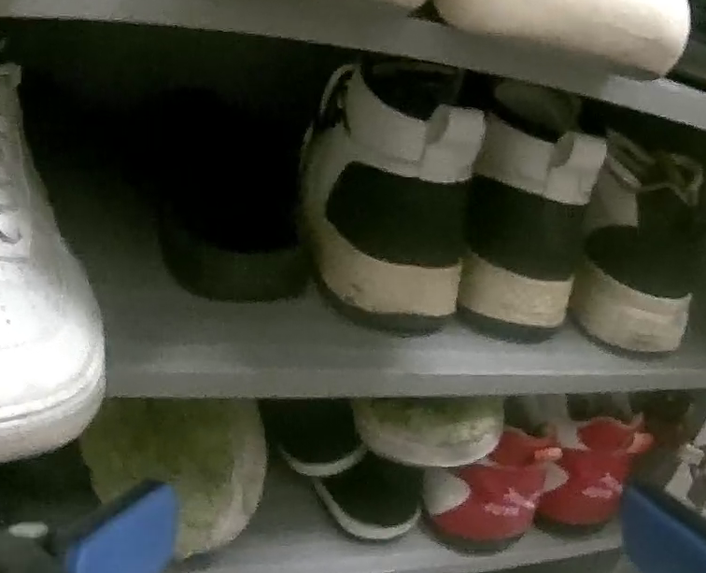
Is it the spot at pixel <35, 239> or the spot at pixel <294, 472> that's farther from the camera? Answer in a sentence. Of the spot at pixel <35, 239> and the spot at pixel <294, 472>, the more remote from the camera is the spot at pixel <294, 472>.
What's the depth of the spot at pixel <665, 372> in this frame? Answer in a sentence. Seen from the camera, the spot at pixel <665, 372> lies at a depth of 427 millimetres.
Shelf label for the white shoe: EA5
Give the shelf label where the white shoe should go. Shelf EA5
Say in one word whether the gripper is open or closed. Open
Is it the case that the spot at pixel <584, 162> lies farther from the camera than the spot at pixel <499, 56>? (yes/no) Yes.
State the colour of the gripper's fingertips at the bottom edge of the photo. The gripper's fingertips are blue.
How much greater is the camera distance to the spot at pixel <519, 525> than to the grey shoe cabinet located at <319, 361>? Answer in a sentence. Relative to the grey shoe cabinet located at <319, 361>, the spot at pixel <519, 525> is further back by 118 millimetres.
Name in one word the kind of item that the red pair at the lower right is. Shoes
